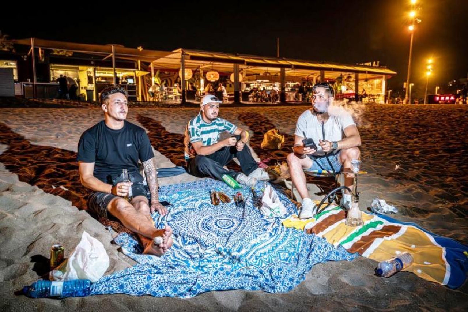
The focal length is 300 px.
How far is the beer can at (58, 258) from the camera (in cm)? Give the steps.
Edge pixels: (53, 244), (53, 269)
True size ≈ 19.7 cm
Size in pixels = 269 − 244 = 25 px
Depth = focal length × true size / size in pixels = 300 × 19.7 / 25 = 236.4 cm
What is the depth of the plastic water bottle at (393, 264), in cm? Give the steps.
Edge pixels: (375, 273), (412, 258)
True size ≈ 34.1 cm
Size in pixels = √((412 − 375)² + (273 − 258)²) = 40 px
Depth = focal length × true size / size in pixels = 300 × 34.1 / 40 = 255.8 cm
